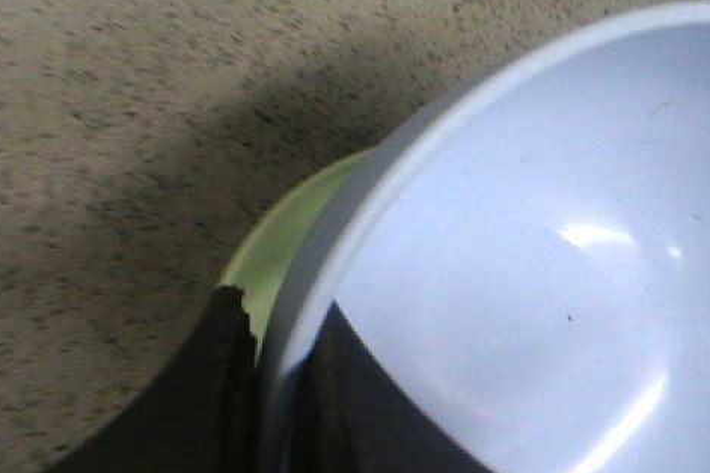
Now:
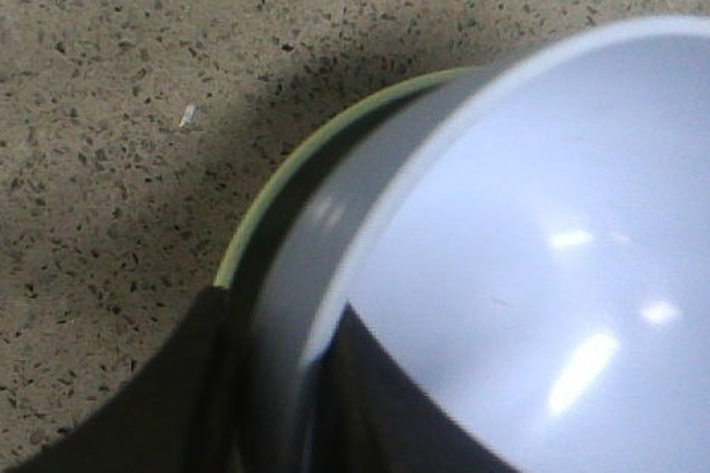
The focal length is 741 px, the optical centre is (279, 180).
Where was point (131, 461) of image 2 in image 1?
on the gripper
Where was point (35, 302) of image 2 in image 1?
[43, 333]
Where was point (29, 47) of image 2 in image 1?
[45, 111]
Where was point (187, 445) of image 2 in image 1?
on the gripper
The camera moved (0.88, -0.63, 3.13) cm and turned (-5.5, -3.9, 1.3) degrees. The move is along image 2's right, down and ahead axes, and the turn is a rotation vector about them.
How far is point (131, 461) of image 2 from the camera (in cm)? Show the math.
Match in image 1: it moves with the camera, so can't triangulate
Depth: about 7.3 cm
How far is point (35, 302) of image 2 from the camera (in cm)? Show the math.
Match in image 1: (43, 333)
Lens distortion: small
Corrected for the turn = (43, 333) rotated by (5.5, 3.9, -1.3) degrees = (103, 262)
Shift in x = 103 - 35 = 68 px
Pixels from centre = 103 - 279 = -176 px
Depth = (focal length * move right - pixels from centre * move ahead) / shift = (741 * 0.88 - (-176) * 3.13) / 68 = (652.08 - (-550.88)) / 68 = 1202.96 / 68 = 17.7 cm
